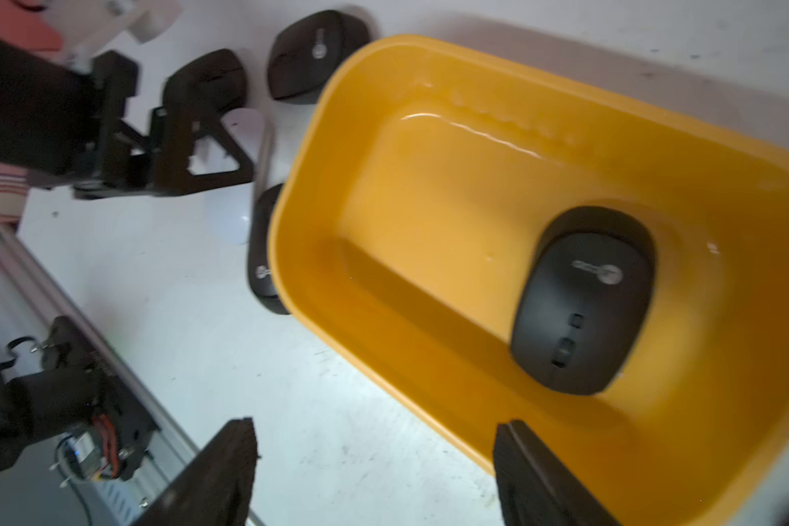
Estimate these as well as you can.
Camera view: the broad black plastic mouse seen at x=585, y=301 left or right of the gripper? Pretty sure it's right.
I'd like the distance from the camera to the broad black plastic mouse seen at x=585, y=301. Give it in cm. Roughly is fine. Estimated at 18 centimetres.
